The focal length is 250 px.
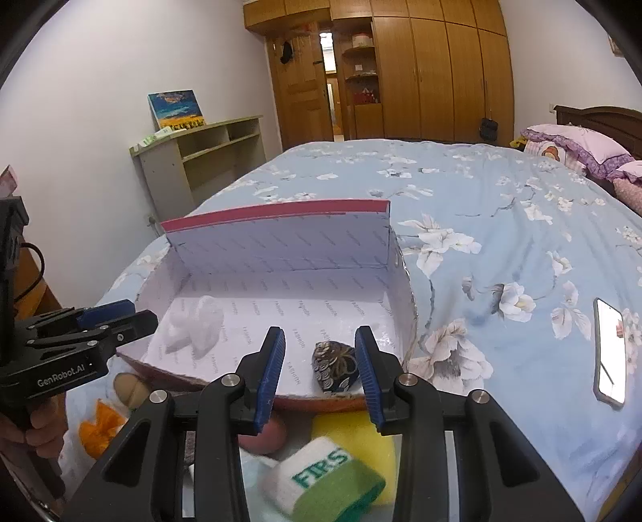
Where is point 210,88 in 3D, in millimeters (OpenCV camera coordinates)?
(-1008, -1648, 1621)

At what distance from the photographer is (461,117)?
203.0 centimetres

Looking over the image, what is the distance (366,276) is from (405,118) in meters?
2.738

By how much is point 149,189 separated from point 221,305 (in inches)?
60.60

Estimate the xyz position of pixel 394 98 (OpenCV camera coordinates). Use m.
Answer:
(0.801, -1.866, 2.142)

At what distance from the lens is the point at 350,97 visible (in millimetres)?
2576

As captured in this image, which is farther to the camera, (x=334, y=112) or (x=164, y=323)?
(x=334, y=112)

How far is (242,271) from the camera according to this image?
308 mm

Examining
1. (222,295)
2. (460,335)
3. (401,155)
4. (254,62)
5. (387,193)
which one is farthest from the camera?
(254,62)

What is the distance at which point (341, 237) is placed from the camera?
0.828 feet

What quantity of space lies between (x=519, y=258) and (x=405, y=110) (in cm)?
266.7

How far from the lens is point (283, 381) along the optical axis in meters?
0.191

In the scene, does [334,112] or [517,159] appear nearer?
[517,159]

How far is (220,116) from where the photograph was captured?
185.4 cm

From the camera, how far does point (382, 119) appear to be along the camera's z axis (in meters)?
2.393

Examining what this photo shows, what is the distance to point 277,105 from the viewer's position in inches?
111.99

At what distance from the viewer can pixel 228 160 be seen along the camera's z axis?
6.635ft

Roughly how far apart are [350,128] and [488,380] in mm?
3180

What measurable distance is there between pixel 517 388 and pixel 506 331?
0.211 ft

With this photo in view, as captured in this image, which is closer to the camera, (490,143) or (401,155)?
(401,155)

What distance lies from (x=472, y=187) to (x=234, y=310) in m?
0.587

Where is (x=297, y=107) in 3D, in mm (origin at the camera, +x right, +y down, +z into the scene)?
(-317, -2146, 2739)

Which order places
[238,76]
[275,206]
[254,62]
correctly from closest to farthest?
[275,206]
[238,76]
[254,62]
